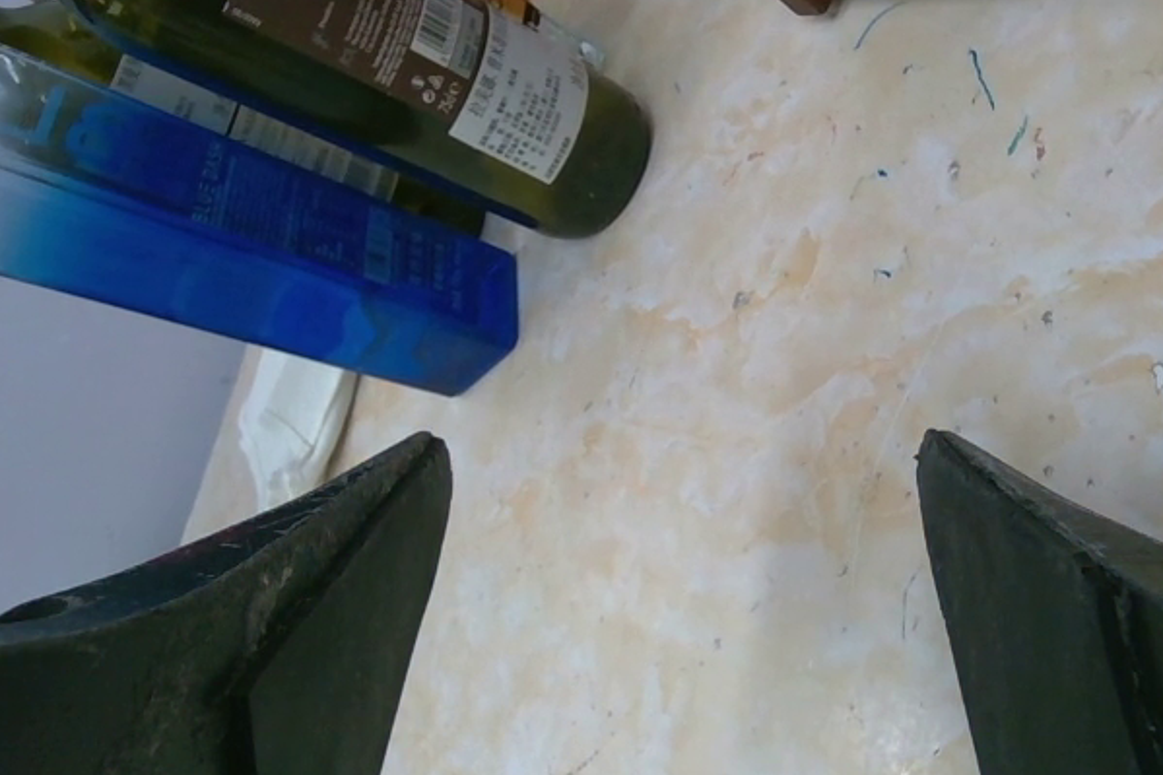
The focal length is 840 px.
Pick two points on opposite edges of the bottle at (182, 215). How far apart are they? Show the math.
Actual size ≈ 7.5 cm
Edge pixels: (143, 311), (215, 135)
Apparent size = √((215 − 143)² + (311 − 135)²) = 190 px
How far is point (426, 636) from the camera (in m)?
0.377
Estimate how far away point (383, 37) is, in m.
0.280
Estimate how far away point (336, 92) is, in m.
0.283
